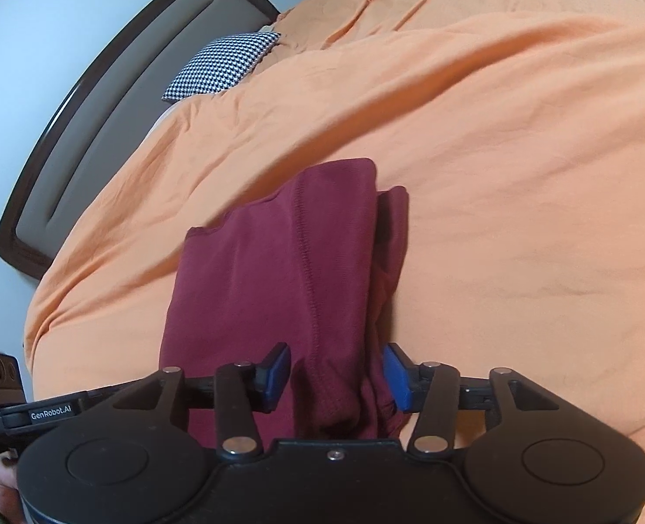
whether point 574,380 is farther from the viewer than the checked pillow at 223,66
Nope
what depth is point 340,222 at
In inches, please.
Roughly 7.5 inches
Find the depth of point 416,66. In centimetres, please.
Roughly 25.0 centimetres
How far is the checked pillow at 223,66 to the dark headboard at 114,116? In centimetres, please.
Roughly 54.9 centimetres
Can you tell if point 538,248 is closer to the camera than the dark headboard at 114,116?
Yep
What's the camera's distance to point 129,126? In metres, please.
Roughly 1.206 metres
